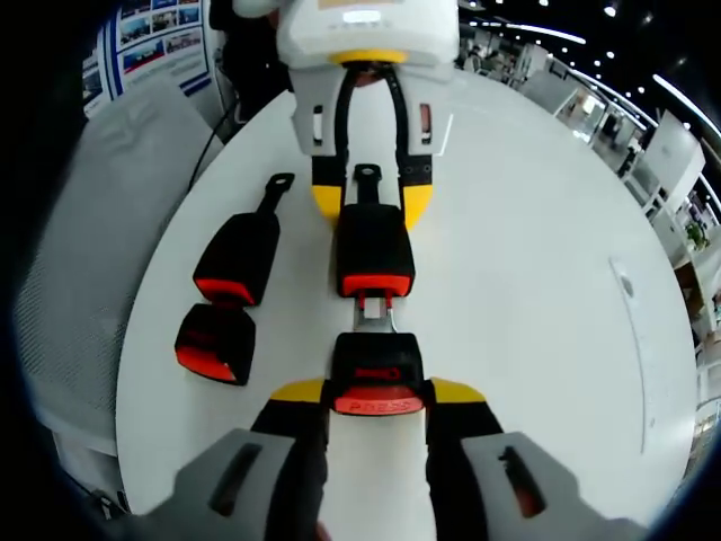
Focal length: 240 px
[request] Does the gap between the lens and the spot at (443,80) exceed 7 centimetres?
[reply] yes
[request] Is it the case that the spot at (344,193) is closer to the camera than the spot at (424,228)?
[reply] yes
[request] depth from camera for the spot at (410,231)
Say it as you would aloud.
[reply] twenty centimetres
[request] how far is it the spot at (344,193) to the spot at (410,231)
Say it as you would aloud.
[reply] seven centimetres
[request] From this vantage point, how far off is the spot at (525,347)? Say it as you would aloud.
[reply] fifteen centimetres
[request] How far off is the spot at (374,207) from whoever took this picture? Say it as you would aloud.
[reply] eighteen centimetres
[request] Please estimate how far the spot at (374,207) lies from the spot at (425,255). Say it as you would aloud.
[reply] six centimetres
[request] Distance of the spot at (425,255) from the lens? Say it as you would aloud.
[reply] nineteen centimetres
